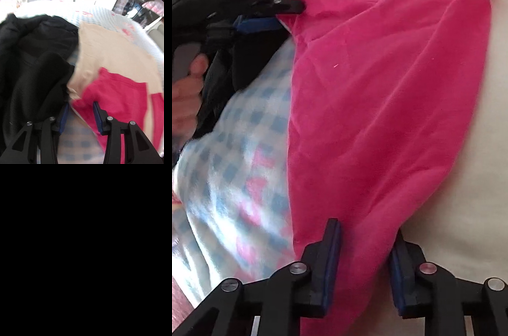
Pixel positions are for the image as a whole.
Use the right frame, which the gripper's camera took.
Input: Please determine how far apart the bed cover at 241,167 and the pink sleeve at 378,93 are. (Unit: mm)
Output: I get 130 mm.
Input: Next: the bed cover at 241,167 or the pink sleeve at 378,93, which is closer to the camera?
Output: the pink sleeve
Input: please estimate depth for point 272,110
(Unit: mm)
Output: 192 mm or so.
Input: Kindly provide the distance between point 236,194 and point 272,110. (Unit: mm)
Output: Approximately 80 mm.
